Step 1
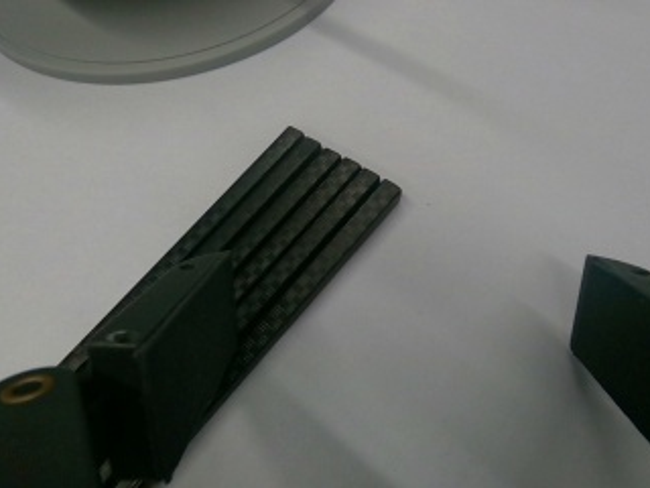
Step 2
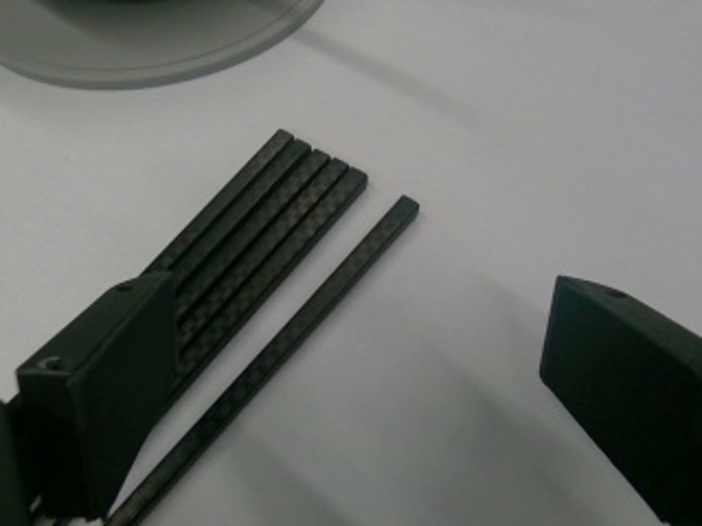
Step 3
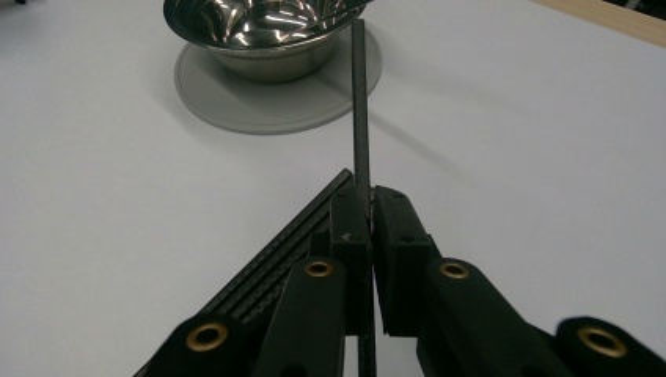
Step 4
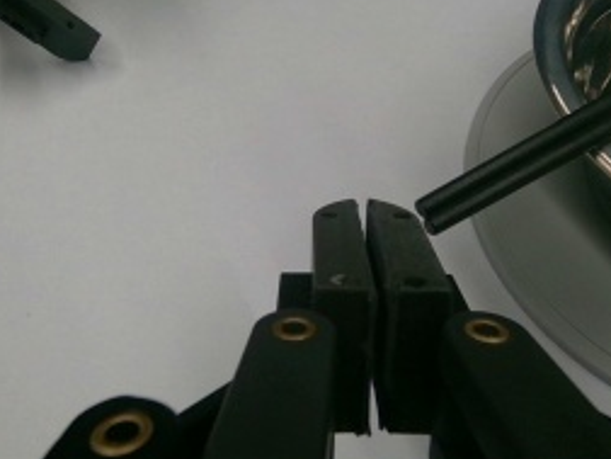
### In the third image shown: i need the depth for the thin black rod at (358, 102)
12.5 centimetres

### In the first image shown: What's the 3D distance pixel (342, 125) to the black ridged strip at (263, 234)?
4.7 centimetres

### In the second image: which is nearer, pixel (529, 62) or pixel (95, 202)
pixel (95, 202)

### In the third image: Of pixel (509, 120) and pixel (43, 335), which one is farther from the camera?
pixel (509, 120)

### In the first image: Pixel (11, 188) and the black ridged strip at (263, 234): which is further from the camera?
pixel (11, 188)

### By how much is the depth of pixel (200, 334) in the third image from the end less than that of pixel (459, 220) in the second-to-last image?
7.0 centimetres

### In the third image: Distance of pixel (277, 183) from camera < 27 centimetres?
yes

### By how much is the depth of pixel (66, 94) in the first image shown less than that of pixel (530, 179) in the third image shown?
4.4 centimetres

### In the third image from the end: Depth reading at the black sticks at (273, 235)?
13.3 centimetres

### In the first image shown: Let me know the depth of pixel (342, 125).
14.1 centimetres

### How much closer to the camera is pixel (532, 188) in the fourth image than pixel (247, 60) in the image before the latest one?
4.5 centimetres

